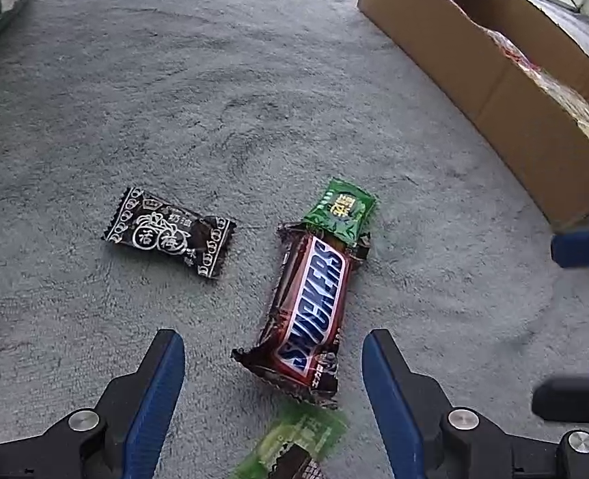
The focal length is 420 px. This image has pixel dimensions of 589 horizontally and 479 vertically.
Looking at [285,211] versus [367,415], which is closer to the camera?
[367,415]

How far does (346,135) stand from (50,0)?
24.3 centimetres

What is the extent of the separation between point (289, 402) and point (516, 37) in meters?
0.409

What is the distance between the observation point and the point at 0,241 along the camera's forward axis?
0.150 m

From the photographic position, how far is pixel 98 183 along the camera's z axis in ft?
0.581

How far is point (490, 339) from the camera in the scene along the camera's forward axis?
191 millimetres

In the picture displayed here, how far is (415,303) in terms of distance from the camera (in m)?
0.189

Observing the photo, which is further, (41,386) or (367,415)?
(367,415)

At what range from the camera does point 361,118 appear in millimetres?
245

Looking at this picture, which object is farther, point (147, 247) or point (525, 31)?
point (525, 31)

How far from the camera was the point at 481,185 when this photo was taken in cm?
24.6

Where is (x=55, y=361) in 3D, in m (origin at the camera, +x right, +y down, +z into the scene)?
(-0.089, 0.047, 0.135)

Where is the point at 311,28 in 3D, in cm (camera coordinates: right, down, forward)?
(1.4, -15.7, 28.6)

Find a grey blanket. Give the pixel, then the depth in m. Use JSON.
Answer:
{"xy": [9, 187], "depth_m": 0.163}

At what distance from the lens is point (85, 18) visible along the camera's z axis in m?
0.234

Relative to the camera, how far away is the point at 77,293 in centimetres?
15.1

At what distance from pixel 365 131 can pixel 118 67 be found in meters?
0.152

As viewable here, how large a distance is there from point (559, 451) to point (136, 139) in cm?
20.7
